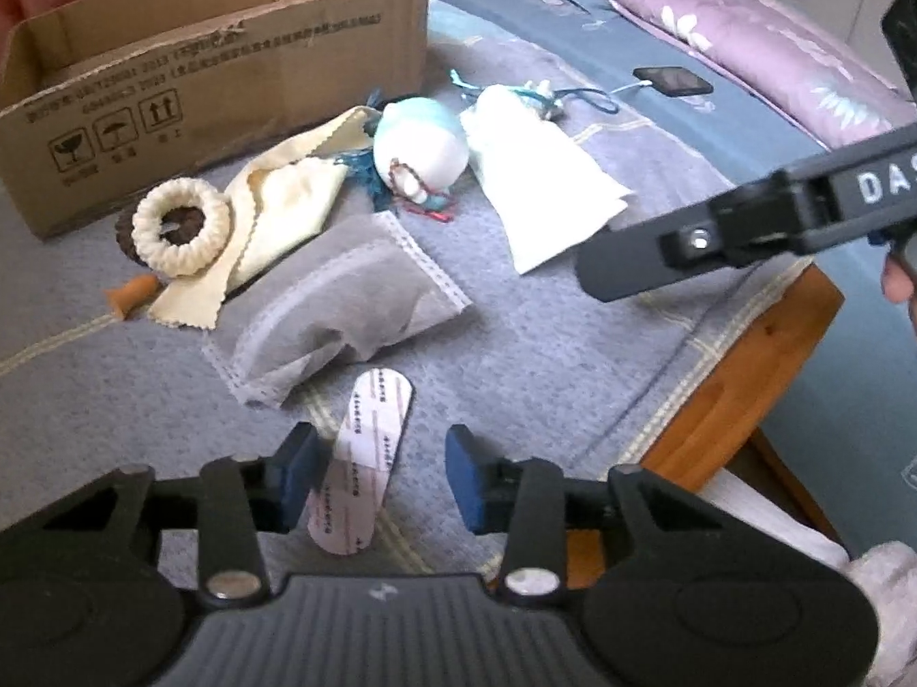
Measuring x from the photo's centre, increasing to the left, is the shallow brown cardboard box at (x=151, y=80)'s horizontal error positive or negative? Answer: positive
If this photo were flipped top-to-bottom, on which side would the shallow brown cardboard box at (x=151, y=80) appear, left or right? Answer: left
